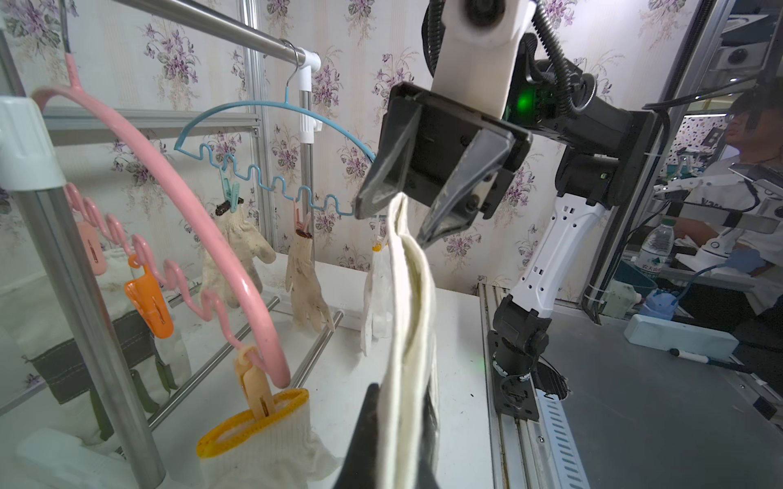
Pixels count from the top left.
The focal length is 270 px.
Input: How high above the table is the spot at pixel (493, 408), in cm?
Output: 0.0 centimeters
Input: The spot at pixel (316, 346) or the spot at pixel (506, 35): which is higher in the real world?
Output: the spot at pixel (506, 35)
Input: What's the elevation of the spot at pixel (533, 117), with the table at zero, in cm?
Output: 43.1 centimeters
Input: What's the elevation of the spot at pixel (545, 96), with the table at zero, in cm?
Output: 44.9 centimeters
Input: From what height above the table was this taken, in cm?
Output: 42.1 centimeters
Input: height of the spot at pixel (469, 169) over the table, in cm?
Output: 39.9 centimeters
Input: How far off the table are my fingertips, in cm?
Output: 33.7 centimeters
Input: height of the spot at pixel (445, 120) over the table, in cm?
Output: 42.1 centimeters
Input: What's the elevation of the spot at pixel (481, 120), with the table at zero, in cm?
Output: 42.3 centimeters
